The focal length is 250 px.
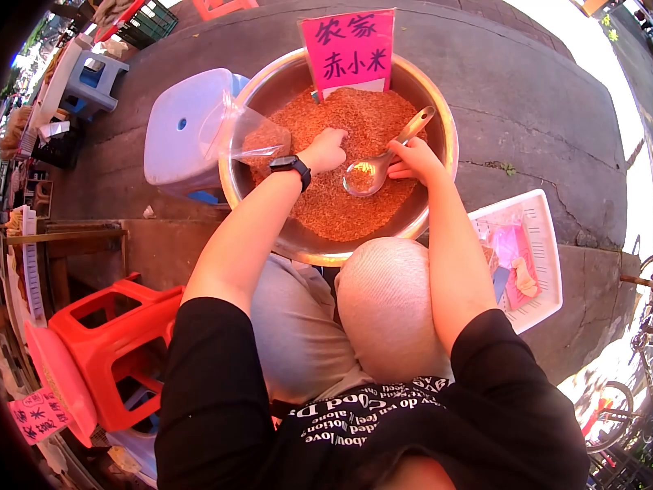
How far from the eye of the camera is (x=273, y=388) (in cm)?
33.6

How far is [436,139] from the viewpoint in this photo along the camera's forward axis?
0.39 m

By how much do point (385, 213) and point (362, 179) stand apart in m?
0.08

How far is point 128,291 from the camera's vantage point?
1.887ft

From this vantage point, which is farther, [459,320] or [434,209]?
[434,209]

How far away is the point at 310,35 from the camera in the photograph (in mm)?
287

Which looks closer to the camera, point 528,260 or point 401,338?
point 401,338

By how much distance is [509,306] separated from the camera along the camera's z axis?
1.965 feet

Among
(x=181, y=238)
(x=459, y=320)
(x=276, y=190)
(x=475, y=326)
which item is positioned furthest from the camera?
(x=181, y=238)

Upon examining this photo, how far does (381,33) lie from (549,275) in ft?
2.50

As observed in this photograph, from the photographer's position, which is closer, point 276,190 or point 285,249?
point 276,190

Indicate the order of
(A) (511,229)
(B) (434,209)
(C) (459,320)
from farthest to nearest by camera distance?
1. (A) (511,229)
2. (B) (434,209)
3. (C) (459,320)

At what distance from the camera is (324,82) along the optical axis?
0.38 meters

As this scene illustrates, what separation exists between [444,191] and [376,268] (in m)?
0.16

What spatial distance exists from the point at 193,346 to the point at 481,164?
3.121ft

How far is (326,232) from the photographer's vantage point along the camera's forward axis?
1.545ft

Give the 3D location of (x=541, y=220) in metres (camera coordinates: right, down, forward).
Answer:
(0.590, -0.070, 0.502)

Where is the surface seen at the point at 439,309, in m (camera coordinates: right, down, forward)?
(0.127, 0.073, 0.258)

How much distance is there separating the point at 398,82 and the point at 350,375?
1.768ft

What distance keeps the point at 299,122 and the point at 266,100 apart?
9.5cm

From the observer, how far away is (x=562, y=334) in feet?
1.92

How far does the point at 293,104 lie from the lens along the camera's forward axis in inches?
18.59

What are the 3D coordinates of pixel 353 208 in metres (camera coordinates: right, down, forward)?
(0.049, -0.068, 0.463)
